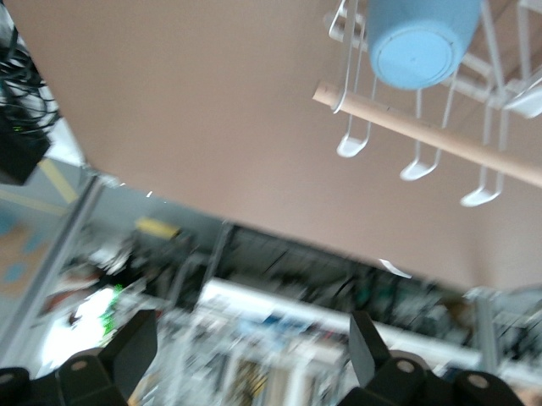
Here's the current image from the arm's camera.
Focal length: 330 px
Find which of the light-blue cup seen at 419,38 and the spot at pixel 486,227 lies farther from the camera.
The spot at pixel 486,227
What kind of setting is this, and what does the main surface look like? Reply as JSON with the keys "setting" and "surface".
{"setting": "cluttered indoor room, such as a workshop or lab", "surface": "plain tan tabletop"}
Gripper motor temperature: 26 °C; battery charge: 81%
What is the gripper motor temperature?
26 °C
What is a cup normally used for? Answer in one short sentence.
It is used for holding drinks.
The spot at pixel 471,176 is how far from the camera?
527 mm
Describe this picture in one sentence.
A tilted view from a robot's wrist shows a light-blue cup and a white wire rack with a wooden bar on a plain tan surface, with black gripper fingers at the bottom and a blurry, cluttered room behind.
